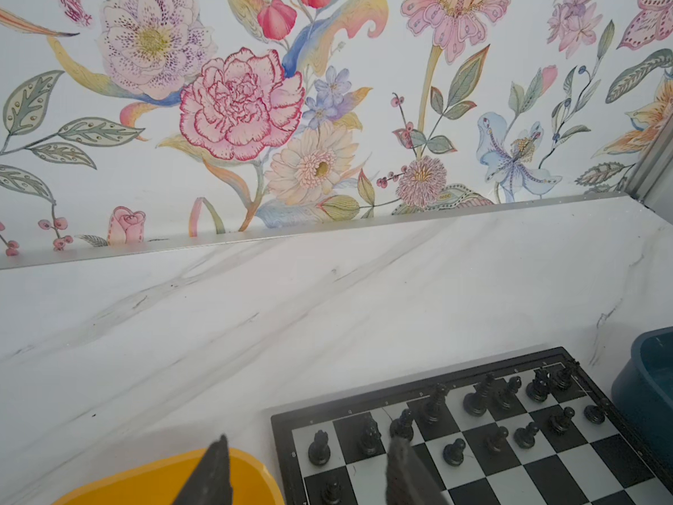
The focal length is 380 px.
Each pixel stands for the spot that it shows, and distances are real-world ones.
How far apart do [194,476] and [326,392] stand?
31.1 cm

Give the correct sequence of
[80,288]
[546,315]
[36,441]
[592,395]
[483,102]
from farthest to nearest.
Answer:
1. [483,102]
2. [546,315]
3. [80,288]
4. [592,395]
5. [36,441]

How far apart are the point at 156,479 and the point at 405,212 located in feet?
1.705

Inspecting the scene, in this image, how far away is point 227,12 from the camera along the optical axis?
40.8 centimetres

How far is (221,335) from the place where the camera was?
409 mm

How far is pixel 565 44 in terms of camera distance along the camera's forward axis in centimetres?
57.6

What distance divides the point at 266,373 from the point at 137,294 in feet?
0.602

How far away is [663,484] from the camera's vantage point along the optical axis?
33.7 centimetres

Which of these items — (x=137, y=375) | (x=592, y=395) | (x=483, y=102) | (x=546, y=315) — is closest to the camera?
(x=137, y=375)

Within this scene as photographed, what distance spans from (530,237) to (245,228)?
1.429 feet

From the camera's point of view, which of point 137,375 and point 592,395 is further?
point 592,395

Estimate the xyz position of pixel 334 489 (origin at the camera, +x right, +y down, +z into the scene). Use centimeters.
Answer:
(-0.3, 16.4, 28.8)

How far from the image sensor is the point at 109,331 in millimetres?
393

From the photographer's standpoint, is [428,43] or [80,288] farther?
[428,43]

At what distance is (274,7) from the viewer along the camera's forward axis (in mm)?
421

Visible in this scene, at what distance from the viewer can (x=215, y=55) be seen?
1.405 ft

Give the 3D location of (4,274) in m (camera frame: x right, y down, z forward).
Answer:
(-0.398, 0.025, 0.429)

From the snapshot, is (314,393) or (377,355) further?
(377,355)

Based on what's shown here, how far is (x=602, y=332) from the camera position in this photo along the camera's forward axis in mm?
481

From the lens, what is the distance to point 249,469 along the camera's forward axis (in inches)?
10.27

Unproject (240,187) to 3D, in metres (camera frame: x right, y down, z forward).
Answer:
(-0.139, -0.087, 0.535)

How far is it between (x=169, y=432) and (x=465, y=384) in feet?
0.905

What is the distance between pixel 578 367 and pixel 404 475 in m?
0.408
